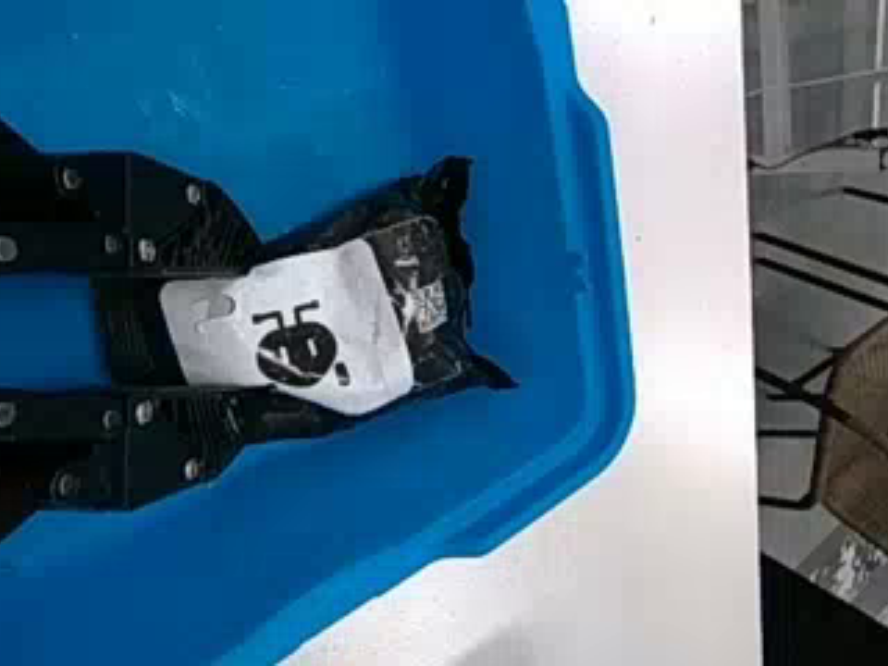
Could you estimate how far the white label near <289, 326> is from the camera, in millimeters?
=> 171mm or so.
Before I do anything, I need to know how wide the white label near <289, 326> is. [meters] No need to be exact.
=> It's about 0.04m across.
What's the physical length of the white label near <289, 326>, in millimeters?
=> It comes to about 64mm.
